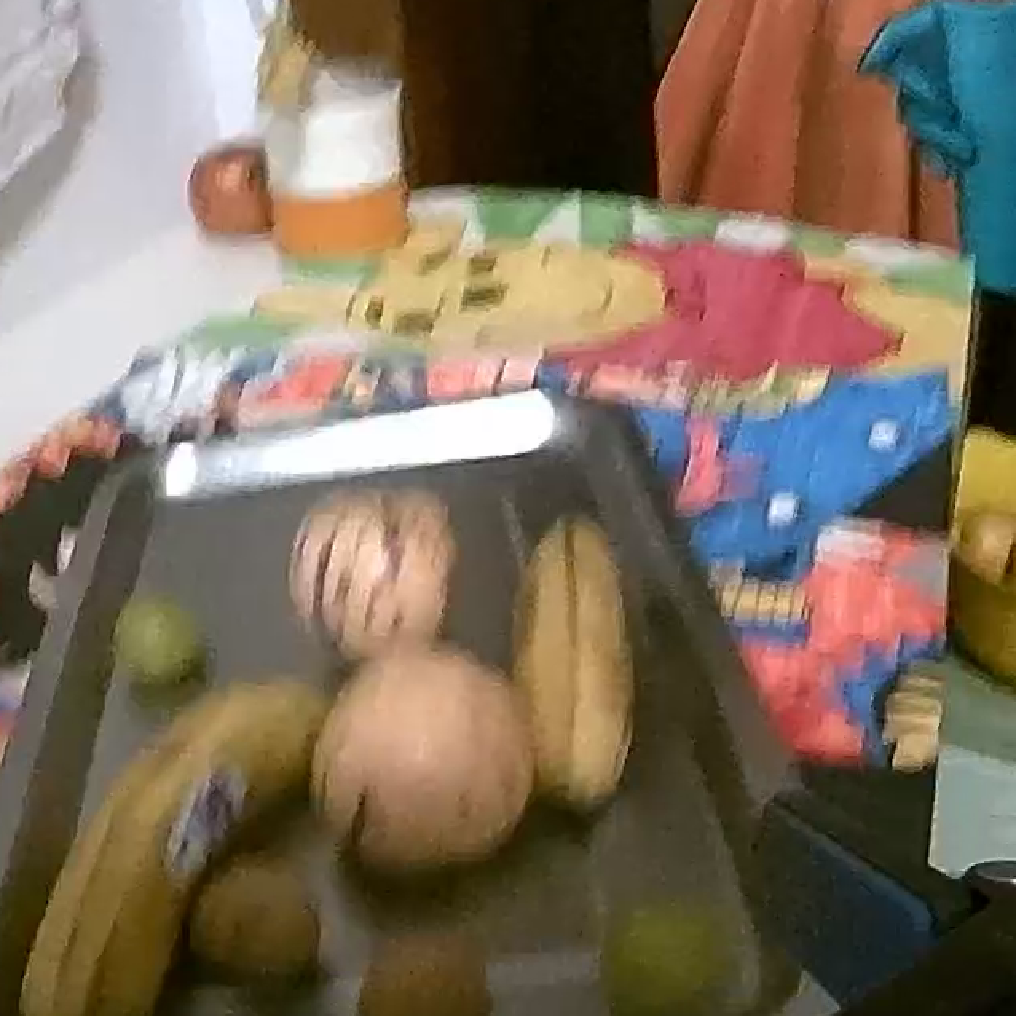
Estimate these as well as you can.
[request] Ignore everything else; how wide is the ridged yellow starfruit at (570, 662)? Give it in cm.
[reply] About 3.1cm.
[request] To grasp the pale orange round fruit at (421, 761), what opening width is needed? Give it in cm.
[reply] About 5.2cm.
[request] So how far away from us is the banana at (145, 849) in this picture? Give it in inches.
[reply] About 10.1in.
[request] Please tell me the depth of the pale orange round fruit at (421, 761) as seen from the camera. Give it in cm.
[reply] About 26.4cm.
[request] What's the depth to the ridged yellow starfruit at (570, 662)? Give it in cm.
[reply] About 29.8cm.
